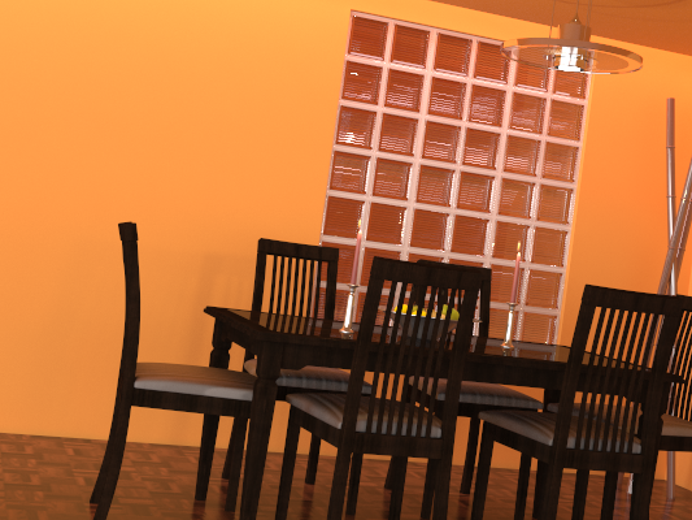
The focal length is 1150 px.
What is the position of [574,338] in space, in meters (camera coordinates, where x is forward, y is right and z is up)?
(2.95, 0.59, -0.20)

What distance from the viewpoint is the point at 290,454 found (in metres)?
3.11

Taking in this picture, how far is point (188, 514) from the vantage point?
332cm

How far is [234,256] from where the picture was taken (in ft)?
14.2

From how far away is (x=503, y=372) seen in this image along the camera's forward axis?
314cm

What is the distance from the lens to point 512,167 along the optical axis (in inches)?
184

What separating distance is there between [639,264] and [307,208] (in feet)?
4.86

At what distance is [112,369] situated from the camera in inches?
166

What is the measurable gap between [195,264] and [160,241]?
0.51 feet

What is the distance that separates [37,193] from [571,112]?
2.16 meters

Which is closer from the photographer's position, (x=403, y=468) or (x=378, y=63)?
(x=403, y=468)

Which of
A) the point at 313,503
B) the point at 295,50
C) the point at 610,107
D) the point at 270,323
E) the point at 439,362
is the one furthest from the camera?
the point at 610,107

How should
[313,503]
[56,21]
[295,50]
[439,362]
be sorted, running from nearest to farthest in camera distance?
1. [439,362]
2. [313,503]
3. [56,21]
4. [295,50]

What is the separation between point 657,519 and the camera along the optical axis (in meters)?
4.10

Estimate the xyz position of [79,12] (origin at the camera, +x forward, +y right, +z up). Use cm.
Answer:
(410, -95, 88)

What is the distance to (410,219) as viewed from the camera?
455 cm

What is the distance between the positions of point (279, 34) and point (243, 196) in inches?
24.8

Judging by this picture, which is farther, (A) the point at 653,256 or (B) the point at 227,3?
(A) the point at 653,256

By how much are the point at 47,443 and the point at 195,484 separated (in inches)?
25.1

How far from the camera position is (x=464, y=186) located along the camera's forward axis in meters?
4.61

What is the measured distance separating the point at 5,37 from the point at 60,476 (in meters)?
1.54

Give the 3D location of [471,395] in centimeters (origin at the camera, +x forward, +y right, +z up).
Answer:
(365, 40, -43)

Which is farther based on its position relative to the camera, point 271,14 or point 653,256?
point 653,256
